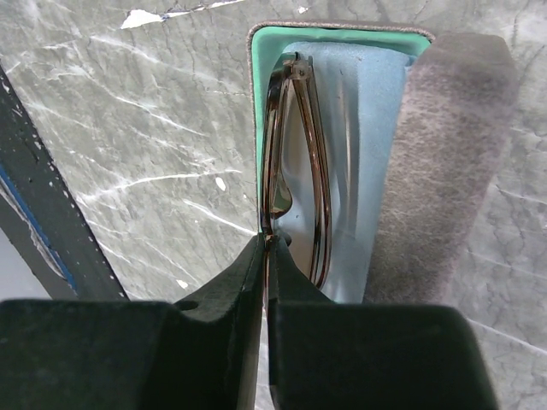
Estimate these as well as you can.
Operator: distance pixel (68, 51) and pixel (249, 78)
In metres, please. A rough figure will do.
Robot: About 0.11 m
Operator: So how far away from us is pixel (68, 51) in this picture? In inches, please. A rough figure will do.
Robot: About 7 in
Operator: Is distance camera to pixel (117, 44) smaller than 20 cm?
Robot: Yes
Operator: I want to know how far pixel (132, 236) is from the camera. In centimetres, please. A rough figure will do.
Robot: About 25 cm
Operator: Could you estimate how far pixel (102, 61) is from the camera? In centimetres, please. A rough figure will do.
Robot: About 17 cm
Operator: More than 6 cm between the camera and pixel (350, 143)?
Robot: Yes
